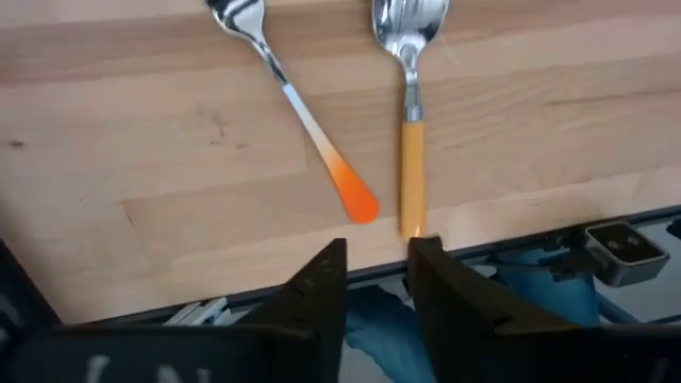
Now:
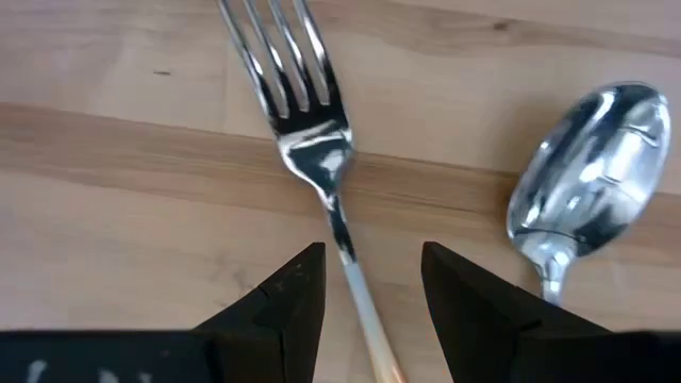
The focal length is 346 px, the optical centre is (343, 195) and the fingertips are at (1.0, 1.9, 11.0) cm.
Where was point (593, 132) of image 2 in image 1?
out of view
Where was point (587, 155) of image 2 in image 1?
out of view
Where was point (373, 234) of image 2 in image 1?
[294, 63]
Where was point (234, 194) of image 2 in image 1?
[192, 60]
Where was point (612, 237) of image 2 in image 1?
[437, 29]
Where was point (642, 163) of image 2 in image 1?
out of view
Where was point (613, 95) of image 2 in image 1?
out of view
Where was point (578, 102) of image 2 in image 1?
out of view
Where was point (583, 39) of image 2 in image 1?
out of view
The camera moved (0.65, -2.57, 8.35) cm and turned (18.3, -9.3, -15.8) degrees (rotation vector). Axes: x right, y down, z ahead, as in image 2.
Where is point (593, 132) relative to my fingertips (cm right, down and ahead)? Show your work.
In image 1: out of view, so can't triangulate
Depth ≈ 10.8 cm
Right of the camera = (x - centre x) · depth / focal length = (593 - 343) · 10.8 / 346 = 7.8 cm
Down from the camera = (y - centre y) · depth / focal length = (132 - 195) · 10.8 / 346 = -2.0 cm
Offset = (right, down, depth) - fingertips = (7.8, -2.0, 10.8) - (1.0, 1.9, 11.0) = (6.8, -3.9, -0.2) cm
If I closed now, would that point be between the fingertips? no
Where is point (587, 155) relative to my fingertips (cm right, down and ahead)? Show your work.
In image 1: out of view, so can't triangulate
Depth ≈ 11.0 cm
Right of the camera = (x - centre x) · depth / focal length = (587 - 343) · 11.0 / 346 = 7.8 cm
Down from the camera = (y - centre y) · depth / focal length = (155 - 195) · 11.0 / 346 = -1.3 cm
Offset = (right, down, depth) - fingertips = (7.8, -1.3, 11.0) - (1.0, 1.9, 11.0) = (6.8, -3.2, 0.0) cm
If I closed now, would that point be between the fingertips? no
